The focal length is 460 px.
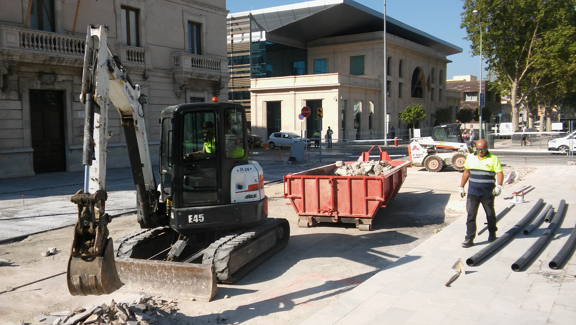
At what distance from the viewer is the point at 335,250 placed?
27.2 ft

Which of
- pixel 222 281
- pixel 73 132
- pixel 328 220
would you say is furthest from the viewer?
pixel 73 132

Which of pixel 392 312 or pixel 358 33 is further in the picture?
pixel 358 33

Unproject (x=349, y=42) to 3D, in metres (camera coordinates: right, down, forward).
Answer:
(6.62, -12.92, 49.34)

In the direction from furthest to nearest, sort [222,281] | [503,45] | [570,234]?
1. [503,45]
2. [570,234]
3. [222,281]

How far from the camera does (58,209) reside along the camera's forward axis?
12234 mm

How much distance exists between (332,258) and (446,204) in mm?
6135

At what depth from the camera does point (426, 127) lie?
59.7 m

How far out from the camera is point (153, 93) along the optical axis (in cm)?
2284

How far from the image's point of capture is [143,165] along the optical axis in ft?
21.0

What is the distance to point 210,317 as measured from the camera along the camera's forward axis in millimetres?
5418

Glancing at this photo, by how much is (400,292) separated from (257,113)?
40.1m

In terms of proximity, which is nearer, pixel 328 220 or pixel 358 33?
pixel 328 220

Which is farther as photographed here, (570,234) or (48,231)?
(48,231)

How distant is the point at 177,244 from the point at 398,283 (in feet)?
10.6

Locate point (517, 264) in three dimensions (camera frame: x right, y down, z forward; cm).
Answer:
(332, 147, 663)

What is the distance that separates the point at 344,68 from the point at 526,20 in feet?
60.1

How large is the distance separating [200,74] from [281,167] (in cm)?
669

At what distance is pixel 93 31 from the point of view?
5191 millimetres

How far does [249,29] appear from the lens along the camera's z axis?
48.8 metres

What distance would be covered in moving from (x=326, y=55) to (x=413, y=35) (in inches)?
500

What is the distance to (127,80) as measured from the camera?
595 cm

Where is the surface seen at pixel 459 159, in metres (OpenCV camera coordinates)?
(7.42, -0.11, 19.91)
